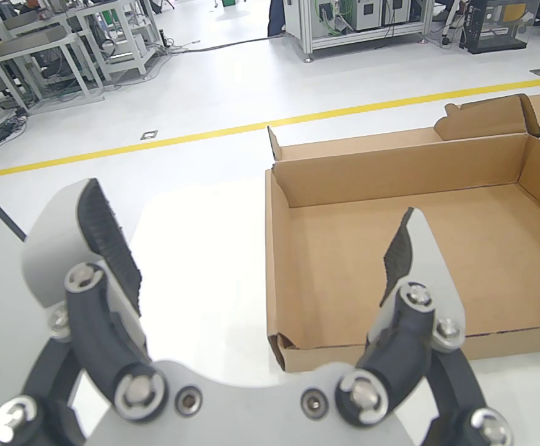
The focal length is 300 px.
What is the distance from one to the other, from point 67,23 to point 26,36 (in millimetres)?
431

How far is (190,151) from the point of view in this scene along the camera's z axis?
1.961 m

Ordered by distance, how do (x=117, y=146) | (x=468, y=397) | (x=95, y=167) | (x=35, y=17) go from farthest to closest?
1. (x=35, y=17)
2. (x=117, y=146)
3. (x=95, y=167)
4. (x=468, y=397)

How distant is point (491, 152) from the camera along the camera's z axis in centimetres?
35.7

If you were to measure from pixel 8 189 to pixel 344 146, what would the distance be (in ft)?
8.104

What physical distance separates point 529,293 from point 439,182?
156 mm

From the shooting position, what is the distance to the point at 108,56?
308.1 cm

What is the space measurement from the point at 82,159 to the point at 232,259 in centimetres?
226.5

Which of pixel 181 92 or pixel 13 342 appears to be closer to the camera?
pixel 13 342

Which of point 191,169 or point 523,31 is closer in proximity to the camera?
point 191,169

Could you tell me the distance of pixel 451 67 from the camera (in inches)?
91.49

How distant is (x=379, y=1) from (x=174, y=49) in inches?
101.65

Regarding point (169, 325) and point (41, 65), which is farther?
point (41, 65)

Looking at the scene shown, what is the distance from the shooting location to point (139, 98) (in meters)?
2.749

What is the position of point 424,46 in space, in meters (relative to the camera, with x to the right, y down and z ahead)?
(1.468, -1.661, 2.681)

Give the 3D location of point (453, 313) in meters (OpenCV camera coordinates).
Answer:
(0.052, 0.026, 0.088)

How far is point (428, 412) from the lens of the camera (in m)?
0.228

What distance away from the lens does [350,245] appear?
0.342m

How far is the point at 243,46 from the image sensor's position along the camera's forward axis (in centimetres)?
342.9

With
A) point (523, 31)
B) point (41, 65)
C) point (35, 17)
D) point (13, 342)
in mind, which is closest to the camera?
point (13, 342)

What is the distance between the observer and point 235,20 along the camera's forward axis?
14.033ft

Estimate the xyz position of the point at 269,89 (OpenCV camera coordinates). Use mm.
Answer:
(2, -1164, 2488)

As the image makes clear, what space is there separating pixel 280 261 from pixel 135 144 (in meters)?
2.230
